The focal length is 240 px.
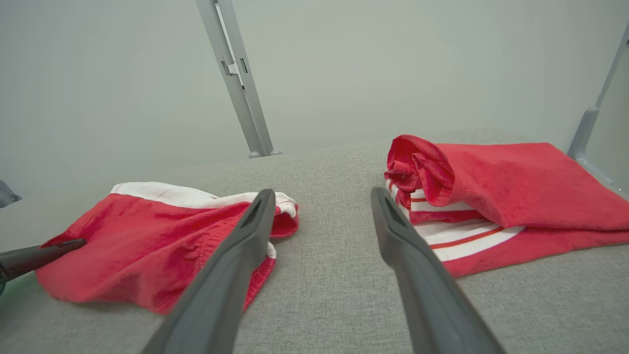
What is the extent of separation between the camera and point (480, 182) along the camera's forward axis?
20.6 cm

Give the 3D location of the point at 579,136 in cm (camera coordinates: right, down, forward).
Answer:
(79.7, -11.9, 68.9)

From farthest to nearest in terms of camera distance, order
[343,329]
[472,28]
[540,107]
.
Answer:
[540,107] > [472,28] > [343,329]

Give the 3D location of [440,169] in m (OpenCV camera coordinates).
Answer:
(0.106, -0.006, 0.203)

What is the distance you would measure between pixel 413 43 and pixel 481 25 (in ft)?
0.523

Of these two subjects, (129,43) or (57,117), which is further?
(57,117)

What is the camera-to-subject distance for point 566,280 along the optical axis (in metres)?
0.170

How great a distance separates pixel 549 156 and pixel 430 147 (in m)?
0.150

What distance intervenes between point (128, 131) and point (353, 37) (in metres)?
0.707

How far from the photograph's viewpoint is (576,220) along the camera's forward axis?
0.189m

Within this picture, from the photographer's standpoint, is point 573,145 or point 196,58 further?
point 573,145

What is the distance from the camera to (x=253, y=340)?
0.563ft

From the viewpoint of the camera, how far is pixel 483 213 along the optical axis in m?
0.185

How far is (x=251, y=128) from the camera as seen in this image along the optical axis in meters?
0.711

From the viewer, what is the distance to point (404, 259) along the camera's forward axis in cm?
7.4

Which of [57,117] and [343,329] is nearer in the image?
[343,329]

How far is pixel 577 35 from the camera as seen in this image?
21.57 inches

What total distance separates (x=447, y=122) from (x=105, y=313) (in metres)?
0.784

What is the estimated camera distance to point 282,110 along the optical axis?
0.673 m

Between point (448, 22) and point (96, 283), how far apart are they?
2.475ft

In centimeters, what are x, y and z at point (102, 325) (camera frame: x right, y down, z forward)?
(-18.0, 12.7, 19.5)

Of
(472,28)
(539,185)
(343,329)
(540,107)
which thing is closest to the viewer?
(343,329)

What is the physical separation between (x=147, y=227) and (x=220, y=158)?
0.544m
